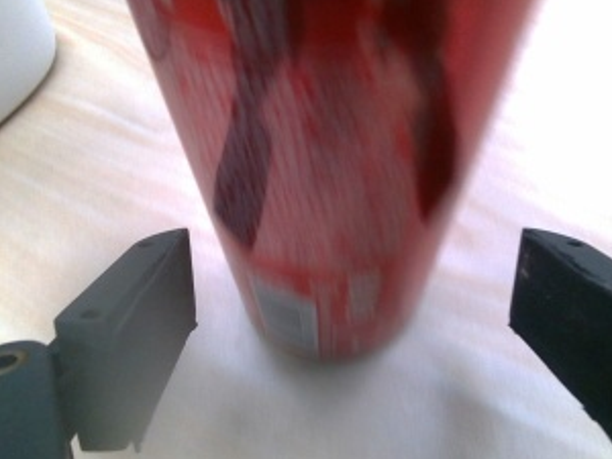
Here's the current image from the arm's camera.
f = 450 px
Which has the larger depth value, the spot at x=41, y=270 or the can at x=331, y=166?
spot at x=41, y=270
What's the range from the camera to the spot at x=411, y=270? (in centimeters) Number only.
10.4
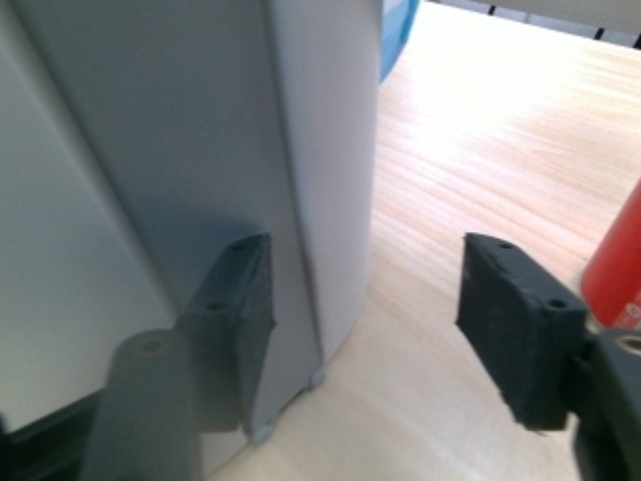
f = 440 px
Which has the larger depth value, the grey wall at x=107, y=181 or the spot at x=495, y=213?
spot at x=495, y=213
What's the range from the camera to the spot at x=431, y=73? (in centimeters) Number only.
35.2
